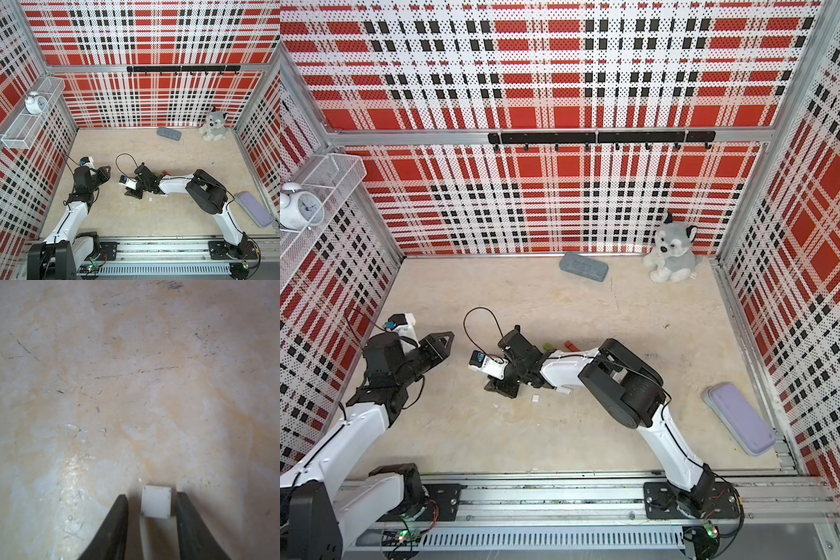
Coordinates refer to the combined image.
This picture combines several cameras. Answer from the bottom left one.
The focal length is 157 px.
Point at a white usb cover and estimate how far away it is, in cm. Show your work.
Location: (156, 502)
Edge pixels: (141, 500), (171, 503)
Span in the image = √((171 - 141)² + (503 - 500)²) = 30 px
Real span ≈ 1.9 cm
Distance from the camera = focal length · real span / span in the image = 157 · 1.9 / 30 = 9.9 cm
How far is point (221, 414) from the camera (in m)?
0.12
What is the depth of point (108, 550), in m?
0.06
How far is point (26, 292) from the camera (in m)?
0.18
